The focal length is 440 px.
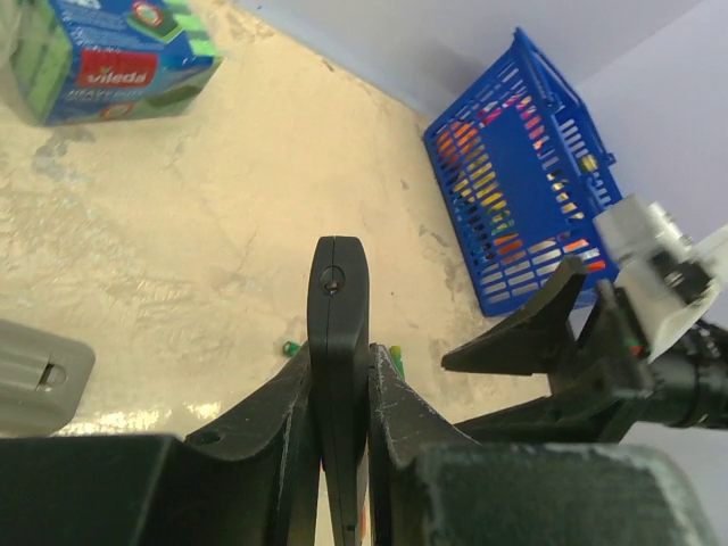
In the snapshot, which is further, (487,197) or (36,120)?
(487,197)

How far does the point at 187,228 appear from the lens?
0.347 metres

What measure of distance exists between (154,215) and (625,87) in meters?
0.842

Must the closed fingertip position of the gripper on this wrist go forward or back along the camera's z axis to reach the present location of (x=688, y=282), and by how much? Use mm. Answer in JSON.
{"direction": "forward", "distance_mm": 57}

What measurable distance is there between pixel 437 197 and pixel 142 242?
473 mm

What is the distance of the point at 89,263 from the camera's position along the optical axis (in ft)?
0.929

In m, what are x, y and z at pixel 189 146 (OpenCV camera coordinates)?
(-0.157, -0.112, 0.379)

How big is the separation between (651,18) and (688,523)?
0.966 meters

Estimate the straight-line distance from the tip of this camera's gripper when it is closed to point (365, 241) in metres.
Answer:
0.366

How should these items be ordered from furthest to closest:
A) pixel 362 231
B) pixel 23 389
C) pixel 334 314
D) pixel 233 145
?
pixel 362 231
pixel 233 145
pixel 23 389
pixel 334 314

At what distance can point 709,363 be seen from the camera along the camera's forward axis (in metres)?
0.245

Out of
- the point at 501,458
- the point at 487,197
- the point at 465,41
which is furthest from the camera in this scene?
the point at 465,41

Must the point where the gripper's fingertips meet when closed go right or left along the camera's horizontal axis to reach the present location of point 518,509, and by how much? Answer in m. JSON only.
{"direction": "right", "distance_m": 0.018}

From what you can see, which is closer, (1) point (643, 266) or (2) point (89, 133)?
(1) point (643, 266)

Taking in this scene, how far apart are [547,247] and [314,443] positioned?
0.533 m

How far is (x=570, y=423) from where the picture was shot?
23.3 cm

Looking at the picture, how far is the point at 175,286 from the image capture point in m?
0.320

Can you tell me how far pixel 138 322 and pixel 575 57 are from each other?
83.7 centimetres

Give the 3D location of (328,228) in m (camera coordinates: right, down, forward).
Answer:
(-0.046, -0.051, 0.470)

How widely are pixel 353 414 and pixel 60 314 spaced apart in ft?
0.787

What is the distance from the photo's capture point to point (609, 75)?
82.6 cm

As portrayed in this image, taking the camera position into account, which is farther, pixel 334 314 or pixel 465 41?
pixel 465 41

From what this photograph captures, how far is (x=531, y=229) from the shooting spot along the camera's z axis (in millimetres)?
589

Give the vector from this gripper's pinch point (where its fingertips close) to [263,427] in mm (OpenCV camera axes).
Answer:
(-11, 2, -71)

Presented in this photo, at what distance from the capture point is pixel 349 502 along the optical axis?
4.68 inches

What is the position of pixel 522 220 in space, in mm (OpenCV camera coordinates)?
(205, -77, 600)

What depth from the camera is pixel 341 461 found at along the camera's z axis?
112mm
